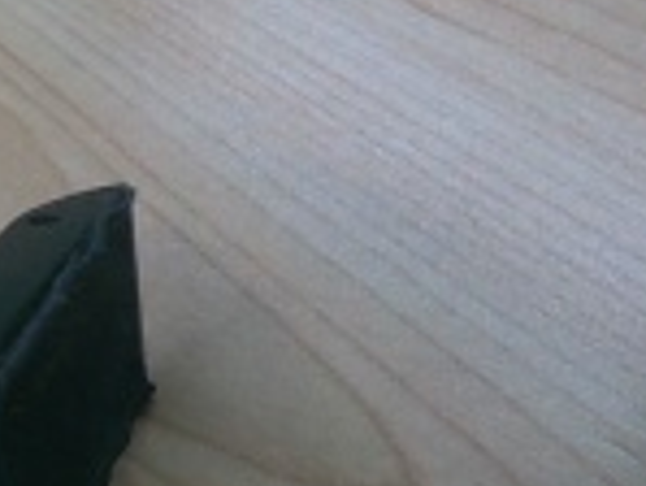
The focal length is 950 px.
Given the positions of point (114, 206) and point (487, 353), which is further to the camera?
point (487, 353)

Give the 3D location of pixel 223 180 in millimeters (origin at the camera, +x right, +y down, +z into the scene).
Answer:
(-12, -8, 118)

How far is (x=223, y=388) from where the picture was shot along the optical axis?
0.11 metres

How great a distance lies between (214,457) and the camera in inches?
4.06

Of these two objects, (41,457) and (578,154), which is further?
(578,154)

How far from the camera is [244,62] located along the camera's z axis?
0.412 ft

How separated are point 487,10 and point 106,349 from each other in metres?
0.07

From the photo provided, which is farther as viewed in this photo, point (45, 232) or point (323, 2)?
point (323, 2)

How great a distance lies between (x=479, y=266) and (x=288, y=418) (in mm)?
28

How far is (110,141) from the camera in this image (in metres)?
0.12

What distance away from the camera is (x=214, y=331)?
0.11 meters

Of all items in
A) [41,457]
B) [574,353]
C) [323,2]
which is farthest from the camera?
[323,2]

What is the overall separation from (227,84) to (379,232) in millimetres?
29

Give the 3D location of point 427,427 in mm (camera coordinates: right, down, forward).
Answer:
(11, 20, 103)

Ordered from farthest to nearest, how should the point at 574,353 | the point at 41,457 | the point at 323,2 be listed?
the point at 323,2 > the point at 574,353 > the point at 41,457

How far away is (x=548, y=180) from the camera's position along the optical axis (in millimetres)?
115

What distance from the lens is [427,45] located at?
12.5cm

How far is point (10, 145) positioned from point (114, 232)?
0.147 ft

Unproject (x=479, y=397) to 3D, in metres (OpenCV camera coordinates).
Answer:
(0.017, 0.017, 0.104)

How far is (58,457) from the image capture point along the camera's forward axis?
2.86 inches

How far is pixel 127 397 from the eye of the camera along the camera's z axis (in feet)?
0.32

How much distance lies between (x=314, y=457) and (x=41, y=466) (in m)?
0.04

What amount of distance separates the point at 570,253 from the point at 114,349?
5.5 centimetres
